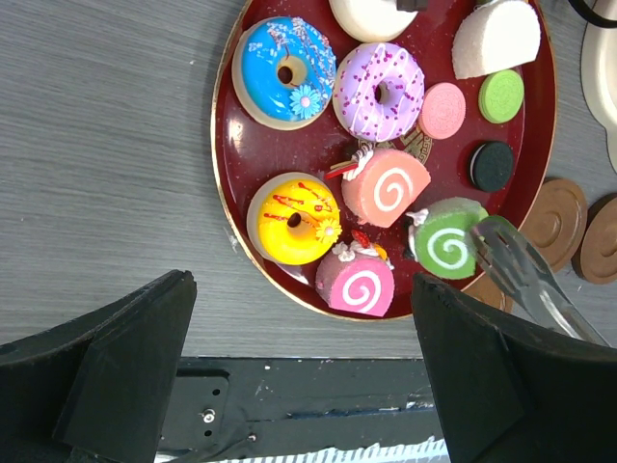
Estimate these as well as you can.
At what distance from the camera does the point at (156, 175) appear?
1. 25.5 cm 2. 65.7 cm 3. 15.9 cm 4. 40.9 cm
1.
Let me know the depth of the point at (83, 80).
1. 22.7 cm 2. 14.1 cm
1.
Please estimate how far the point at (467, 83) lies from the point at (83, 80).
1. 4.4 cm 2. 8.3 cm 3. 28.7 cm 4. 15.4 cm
3.
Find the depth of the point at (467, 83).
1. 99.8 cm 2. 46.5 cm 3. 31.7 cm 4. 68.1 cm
3.
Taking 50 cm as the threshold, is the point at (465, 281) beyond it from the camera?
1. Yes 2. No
2.
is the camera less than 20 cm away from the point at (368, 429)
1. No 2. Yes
1.
